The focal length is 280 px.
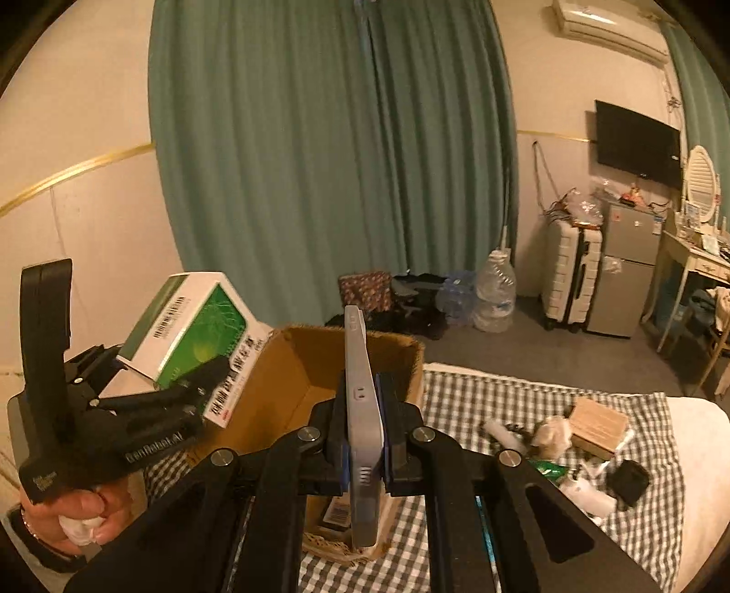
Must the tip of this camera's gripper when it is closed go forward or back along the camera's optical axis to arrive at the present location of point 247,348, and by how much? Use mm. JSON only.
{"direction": "forward", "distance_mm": 89}

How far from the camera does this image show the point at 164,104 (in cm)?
54.6

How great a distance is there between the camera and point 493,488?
0.197ft

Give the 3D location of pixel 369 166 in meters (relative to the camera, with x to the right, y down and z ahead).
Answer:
(0.028, -0.908, 1.669)

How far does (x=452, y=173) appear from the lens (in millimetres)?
1682

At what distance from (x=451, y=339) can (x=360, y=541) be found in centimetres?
147.6

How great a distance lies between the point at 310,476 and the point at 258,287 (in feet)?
3.497

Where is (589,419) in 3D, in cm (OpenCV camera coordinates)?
(33.3, 16.9, 29.2)

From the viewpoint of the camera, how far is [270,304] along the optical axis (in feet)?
3.688

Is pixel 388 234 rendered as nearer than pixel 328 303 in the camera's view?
No

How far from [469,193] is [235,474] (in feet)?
6.469

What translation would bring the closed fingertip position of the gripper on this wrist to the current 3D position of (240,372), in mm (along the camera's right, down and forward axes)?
(-101, 17, 75)

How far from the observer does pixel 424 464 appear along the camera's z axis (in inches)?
2.84

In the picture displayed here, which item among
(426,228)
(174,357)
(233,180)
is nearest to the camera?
(174,357)

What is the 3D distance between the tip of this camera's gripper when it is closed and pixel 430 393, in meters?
0.350

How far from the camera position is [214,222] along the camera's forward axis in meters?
0.824

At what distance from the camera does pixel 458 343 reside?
4.726ft

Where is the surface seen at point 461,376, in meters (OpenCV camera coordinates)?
(0.168, 0.121, 0.455)

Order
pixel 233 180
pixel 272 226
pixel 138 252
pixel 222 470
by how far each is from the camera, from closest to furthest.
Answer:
pixel 222 470, pixel 138 252, pixel 233 180, pixel 272 226

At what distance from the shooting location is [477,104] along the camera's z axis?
1.352m

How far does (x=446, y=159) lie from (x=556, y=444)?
72.39 inches

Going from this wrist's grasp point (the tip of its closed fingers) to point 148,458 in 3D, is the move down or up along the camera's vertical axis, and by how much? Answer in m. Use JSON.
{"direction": "down", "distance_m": 0.043}

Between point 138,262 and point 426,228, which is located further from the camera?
point 426,228

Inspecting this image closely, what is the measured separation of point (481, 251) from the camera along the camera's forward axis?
1843 millimetres

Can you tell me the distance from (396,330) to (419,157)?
120.3cm

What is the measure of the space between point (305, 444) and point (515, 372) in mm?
1368

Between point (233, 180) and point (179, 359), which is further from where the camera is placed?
point (233, 180)
